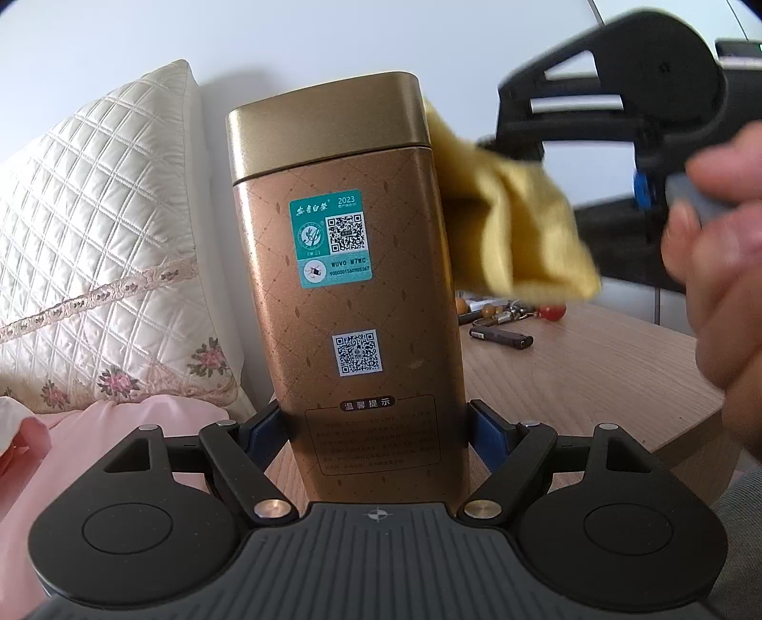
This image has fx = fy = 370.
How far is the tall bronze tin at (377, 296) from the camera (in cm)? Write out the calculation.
True size: about 6.0 cm
Edge pixels: (258, 316), (452, 284)
Size in pixels = sqrt((452 - 258)^2 + (316 - 284)^2) = 197 px
Depth = focal length * true size / size in pixels = 370 * 6.0 / 197 = 11.3 cm
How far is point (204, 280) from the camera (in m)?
0.495
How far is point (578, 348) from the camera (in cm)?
37.4
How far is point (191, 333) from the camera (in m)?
0.481
